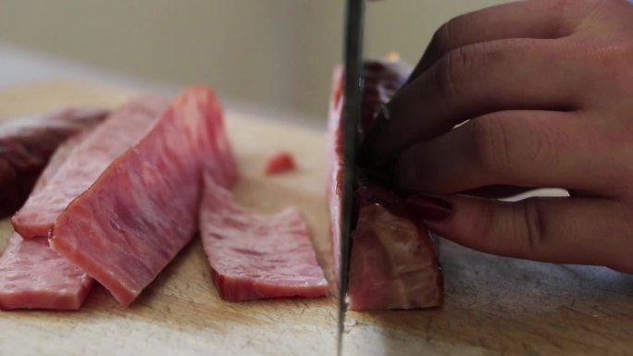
> depth check: the surface at (180,257) beyond the raw meat at pixel (378,214)?
yes
> Pick the farther one: the surface at (561,228) or the surface at (41,136).
the surface at (41,136)
> What's the range from the camera to the surface at (454,260)?
roughly 410 mm
> Using depth, how far is the raw meat at pixel (378,214) from the surface at (41,136)?
roughly 188 mm
> how far is the surface at (180,257) from the surface at (561,228) in real life
roughly 148 mm
